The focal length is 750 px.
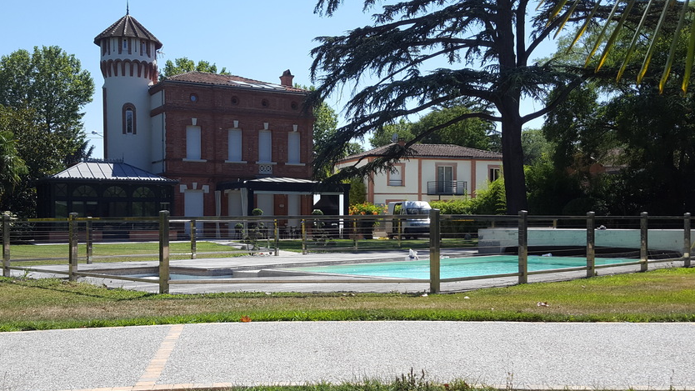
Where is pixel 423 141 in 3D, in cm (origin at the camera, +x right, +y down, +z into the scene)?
(749, -533, 7429)

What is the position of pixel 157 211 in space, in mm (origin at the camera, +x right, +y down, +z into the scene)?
(-11198, 934, 43594)

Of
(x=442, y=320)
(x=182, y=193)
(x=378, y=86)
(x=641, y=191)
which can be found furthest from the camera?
(x=182, y=193)

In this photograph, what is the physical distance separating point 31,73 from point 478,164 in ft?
130

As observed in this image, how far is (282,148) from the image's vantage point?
49158mm

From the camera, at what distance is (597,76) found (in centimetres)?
3070

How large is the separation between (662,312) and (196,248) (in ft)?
56.0

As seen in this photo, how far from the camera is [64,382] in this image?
19.2 ft

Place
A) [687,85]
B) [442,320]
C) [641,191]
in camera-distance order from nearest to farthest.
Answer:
[687,85] → [442,320] → [641,191]

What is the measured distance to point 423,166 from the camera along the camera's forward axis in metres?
62.4

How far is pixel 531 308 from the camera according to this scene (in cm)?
1014

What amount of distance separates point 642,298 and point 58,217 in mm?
35691

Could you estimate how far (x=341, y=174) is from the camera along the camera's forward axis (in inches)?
1255

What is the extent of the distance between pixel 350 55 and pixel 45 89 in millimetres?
42142

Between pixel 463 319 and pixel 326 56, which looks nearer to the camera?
pixel 463 319

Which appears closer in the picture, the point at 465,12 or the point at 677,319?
the point at 677,319

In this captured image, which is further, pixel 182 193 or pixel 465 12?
pixel 182 193

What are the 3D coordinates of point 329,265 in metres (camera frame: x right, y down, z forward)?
(-0.43, 1.65, 17.56)

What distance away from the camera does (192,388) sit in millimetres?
5637

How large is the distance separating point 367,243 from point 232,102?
31.8 metres

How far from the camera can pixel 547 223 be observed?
88.0 feet

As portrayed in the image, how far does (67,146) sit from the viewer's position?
173ft

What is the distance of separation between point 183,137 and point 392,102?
19.6 meters
